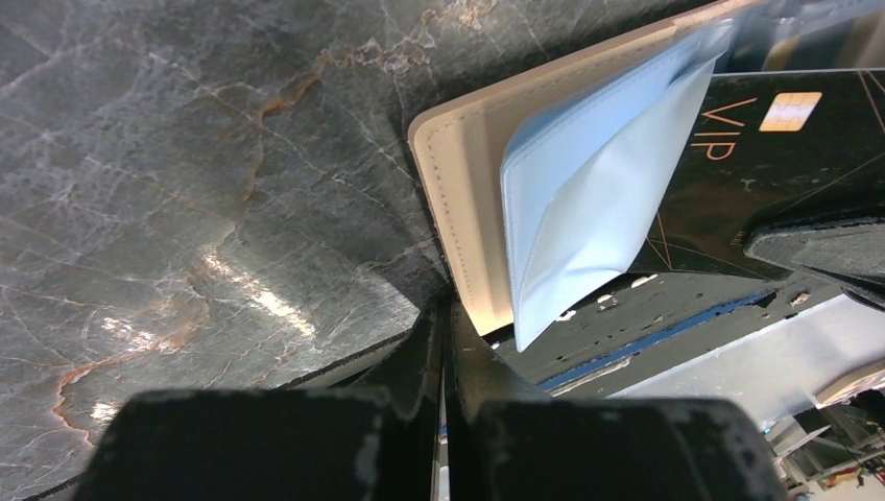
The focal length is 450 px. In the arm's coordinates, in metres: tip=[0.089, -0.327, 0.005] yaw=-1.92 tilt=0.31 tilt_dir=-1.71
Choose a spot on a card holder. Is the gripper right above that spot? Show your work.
Card holder: at (459, 188)
Spot straight below the gripper: (443, 306)
Gap right in the image ~ 0.003 m
Gap up in the image ~ 0.053 m
Image right, in the arm's axes = (cos(yaw), sin(yaw)) = (cos(-1.92), sin(-1.92)) = (-0.342, -0.940)
Image up, in the arm's axes = (-sin(yaw), cos(yaw)) = (0.940, -0.342)
Move = gap right * image right + gap up * image up = 0.003 * (-0.342, -0.940) + 0.053 * (0.940, -0.342) = (0.049, -0.021) m
Goal = tip + move = (0.089, -0.327) + (0.049, -0.021) = (0.138, -0.348) m
Distance to move = sqrt(0.049**2 + (-0.021)**2) = 0.053 m
Lined up (within 0.02 m)? 0.053 >= 0.02, so no
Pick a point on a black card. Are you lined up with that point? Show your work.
Black card: at (751, 157)
Spot straight below the gripper: (443, 306)
Gap right in the image ~ 0.080 m
Gap up in the image ~ 0.053 m
Image right, in the arm's axes = (cos(yaw), sin(yaw)) = (cos(-1.92), sin(-1.92)) = (-0.342, -0.940)
Image up, in the arm's axes = (-sin(yaw), cos(yaw)) = (0.940, -0.342)
Move = gap right * image right + gap up * image up = 0.080 * (-0.342, -0.940) + 0.053 * (0.940, -0.342) = (0.022, -0.093) m
Goal = tip + move = (0.089, -0.327) + (0.022, -0.093) = (0.111, -0.420) m
Distance to move = sqrt(0.022**2 + (-0.093)**2) = 0.096 m
Lined up (within 0.02 m)? 0.096 >= 0.02, so no
